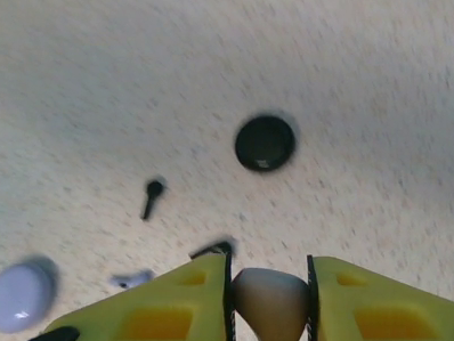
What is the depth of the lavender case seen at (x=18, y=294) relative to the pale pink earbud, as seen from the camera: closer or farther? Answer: farther
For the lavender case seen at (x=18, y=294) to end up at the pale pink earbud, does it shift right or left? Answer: right
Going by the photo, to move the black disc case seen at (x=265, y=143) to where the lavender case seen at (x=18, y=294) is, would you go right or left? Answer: left
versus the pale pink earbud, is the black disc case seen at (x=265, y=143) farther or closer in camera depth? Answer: farther
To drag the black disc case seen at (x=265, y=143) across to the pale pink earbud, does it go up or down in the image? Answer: down
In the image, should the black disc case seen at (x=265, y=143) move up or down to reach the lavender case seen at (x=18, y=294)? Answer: down
